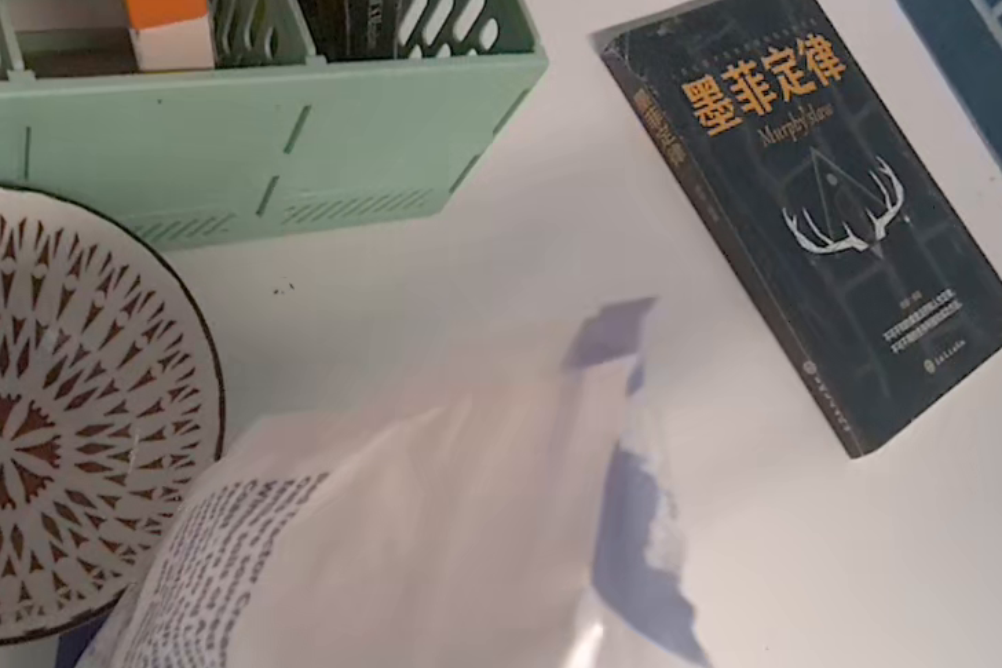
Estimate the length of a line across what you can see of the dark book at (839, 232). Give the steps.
Actual size ≈ 20.7 cm
Edges: (694, 2), (942, 394)
Size in pixels = sqrt((942 - 694)^2 + (394 - 2)^2) = 464 px
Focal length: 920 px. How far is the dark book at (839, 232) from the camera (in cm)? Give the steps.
Distance from the camera = focal length * actual size / size in pixels = 920 * 20.7 / 464 = 41.0 cm
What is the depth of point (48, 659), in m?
0.263
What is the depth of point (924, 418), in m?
0.425
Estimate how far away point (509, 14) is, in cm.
29.0
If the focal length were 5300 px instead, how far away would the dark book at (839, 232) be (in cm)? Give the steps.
Distance from the camera = focal length * actual size / size in pixels = 5300 * 20.7 / 464 = 236.4 cm
